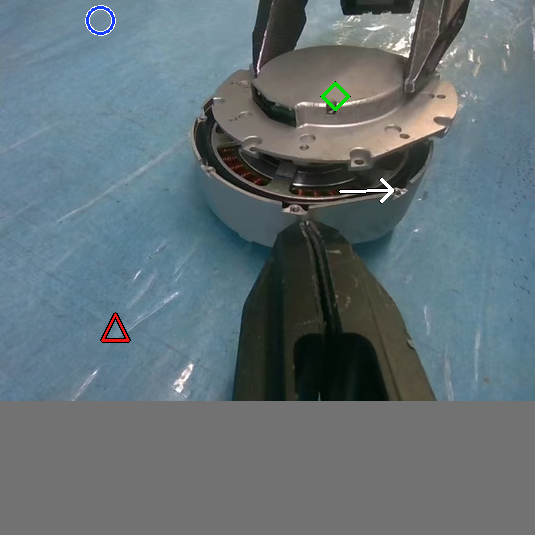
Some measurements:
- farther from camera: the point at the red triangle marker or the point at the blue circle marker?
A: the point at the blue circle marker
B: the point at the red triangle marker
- A
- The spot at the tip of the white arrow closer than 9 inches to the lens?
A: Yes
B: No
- A
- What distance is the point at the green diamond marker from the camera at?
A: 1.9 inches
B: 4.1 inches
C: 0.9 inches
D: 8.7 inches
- B
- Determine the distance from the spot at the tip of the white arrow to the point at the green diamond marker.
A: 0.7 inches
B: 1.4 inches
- B
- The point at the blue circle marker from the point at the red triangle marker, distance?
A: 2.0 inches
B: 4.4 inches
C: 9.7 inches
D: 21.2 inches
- C
